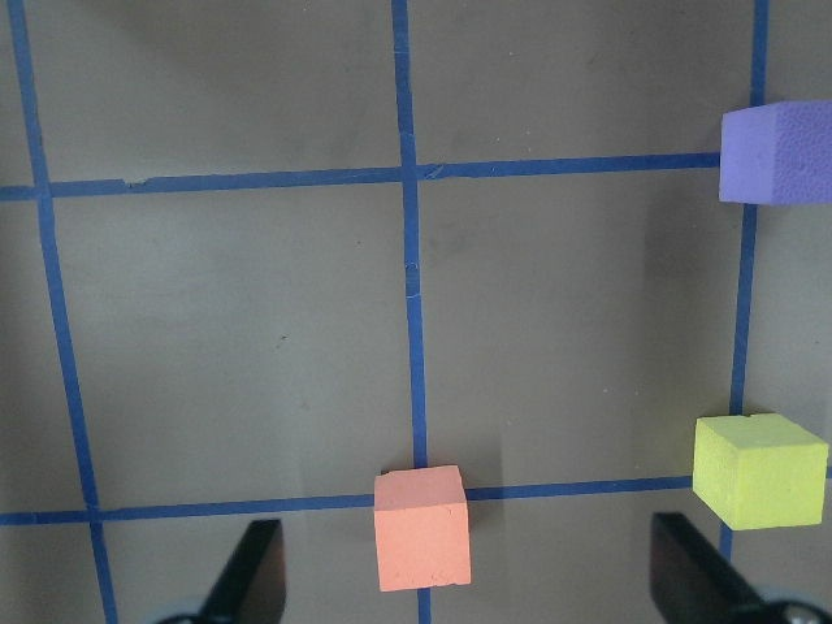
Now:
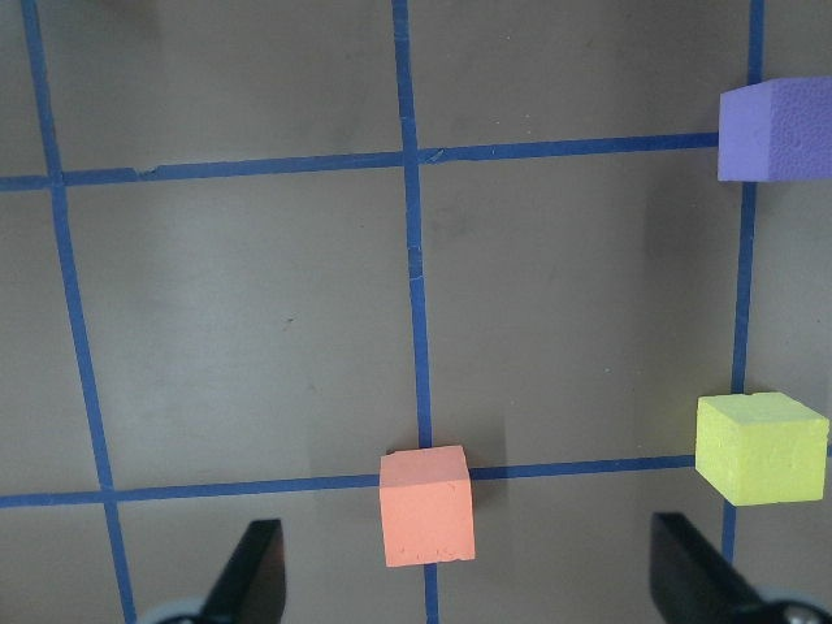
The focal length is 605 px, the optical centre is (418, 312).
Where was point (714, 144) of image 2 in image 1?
[716, 165]
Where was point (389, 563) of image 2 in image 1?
[383, 587]
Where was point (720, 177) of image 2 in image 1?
[722, 198]
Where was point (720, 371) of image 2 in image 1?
[719, 392]
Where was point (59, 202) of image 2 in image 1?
[45, 213]
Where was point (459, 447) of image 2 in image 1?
[455, 468]
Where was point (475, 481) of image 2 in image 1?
[471, 502]
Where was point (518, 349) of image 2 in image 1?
[515, 368]
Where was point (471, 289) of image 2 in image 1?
[469, 307]
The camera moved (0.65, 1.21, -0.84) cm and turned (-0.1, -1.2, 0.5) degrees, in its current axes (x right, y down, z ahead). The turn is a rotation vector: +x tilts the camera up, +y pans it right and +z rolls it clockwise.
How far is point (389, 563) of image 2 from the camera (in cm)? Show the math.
Match in image 1: (383, 587)
Lens distortion: small
Without the rotation = (383, 587) rotated by (0.1, 1.2, -0.5) degrees = (398, 586)
Disparity in y = 586 - 563 = 23 px
Pixels from centre = 586 - 312 = 274 px
Depth = (focal length · move down - pixels from centre · move ahead) / disparity = (605 · 1.21 - 274 · (-0.84)) / 23 = (732.05 - (-230.16)) / 23 = 962.21 / 23 = 41.8 cm
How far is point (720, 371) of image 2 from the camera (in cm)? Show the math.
Match in image 1: (719, 392)
Lens distortion: small
Without the rotation = (719, 392) rotated by (0.1, 1.2, -0.5) degrees = (736, 389)
Disparity in y = 389 - 371 = 18 px
Pixels from centre = 389 - 312 = 77 px
Depth = (focal length · move down - pixels from centre · move ahead) / disparity = (605 · 1.21 - 77 · (-0.84)) / 18 = (732.05 - (-64.68)) / 18 = 796.73 / 18 = 44.3 cm
